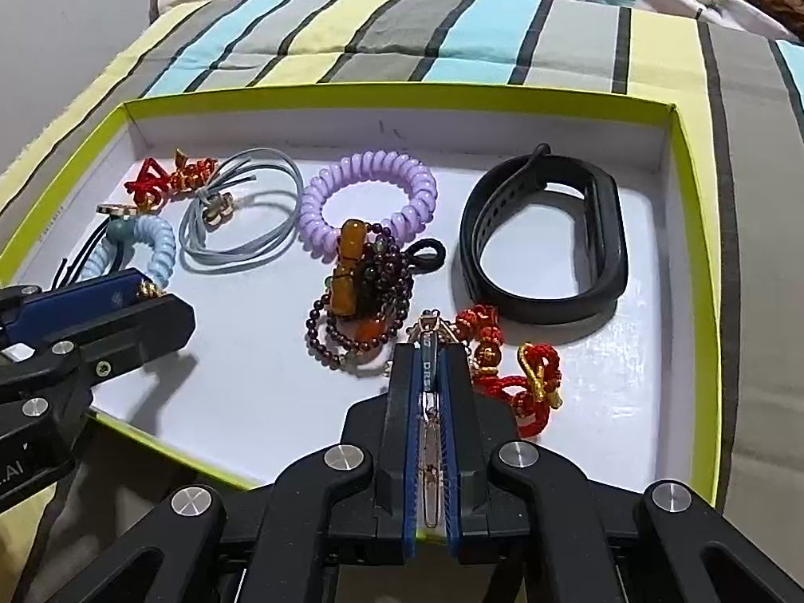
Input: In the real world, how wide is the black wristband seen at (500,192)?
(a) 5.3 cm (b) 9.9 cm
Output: (a)
